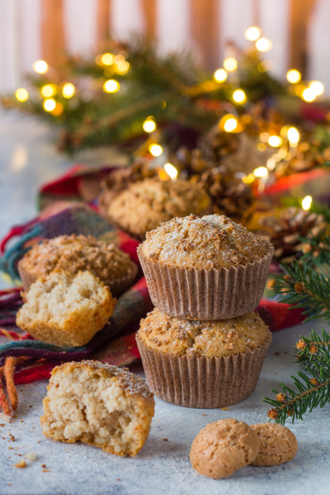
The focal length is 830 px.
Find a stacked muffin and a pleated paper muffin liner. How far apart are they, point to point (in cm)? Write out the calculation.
Stacked muffin: at (203, 311), depth ≈ 43.4 cm
Pleated paper muffin liner: at (202, 376), depth ≈ 44.0 cm
Gap across the image ≈ 3.5 cm
Depth gap = 44.0 − 43.4 = 0.6 cm
Distance = √(gap across the image² + depth gap²) = √(3.5² + 0.6²) = 3.6 cm
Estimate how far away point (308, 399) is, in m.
0.424
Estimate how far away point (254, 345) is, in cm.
44.3
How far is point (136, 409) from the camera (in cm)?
40.1
